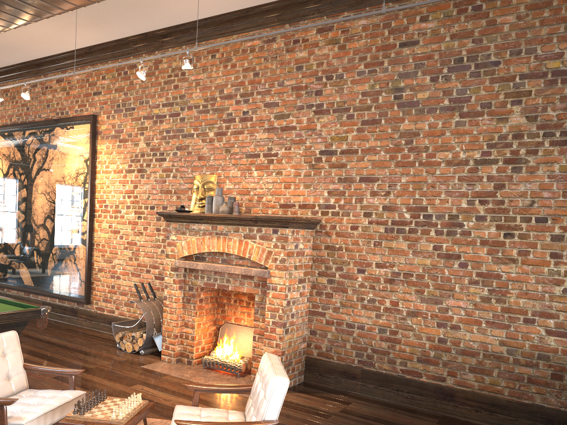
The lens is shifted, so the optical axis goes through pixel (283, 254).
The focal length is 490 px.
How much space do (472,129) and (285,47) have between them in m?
2.47

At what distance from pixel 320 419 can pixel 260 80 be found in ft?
13.2

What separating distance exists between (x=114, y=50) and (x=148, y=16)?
1348mm

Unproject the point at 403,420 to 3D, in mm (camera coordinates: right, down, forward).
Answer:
(1151, 1591, 4692)

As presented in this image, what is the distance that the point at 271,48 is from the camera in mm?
5951

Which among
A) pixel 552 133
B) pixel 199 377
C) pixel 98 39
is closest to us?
pixel 552 133

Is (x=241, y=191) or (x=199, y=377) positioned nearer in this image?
(x=199, y=377)

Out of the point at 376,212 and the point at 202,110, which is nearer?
the point at 376,212

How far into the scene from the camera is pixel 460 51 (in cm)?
478

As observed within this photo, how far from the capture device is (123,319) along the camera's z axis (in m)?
7.44

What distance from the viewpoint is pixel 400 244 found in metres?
5.13

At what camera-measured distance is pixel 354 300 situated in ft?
17.8

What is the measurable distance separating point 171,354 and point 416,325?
3.03 metres

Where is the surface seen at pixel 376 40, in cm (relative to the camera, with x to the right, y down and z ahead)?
(99, -228, 524)

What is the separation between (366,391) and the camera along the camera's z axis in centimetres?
533

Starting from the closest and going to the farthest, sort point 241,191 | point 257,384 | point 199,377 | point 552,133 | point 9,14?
point 257,384, point 552,133, point 9,14, point 199,377, point 241,191

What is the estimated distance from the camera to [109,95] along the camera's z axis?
756cm

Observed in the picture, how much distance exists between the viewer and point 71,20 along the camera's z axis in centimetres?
655

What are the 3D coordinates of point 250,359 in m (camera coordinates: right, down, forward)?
(-0.40, 1.26, 5.91)

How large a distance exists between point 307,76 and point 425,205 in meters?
2.08

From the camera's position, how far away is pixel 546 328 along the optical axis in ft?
14.5

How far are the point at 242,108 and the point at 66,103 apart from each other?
12.1 feet
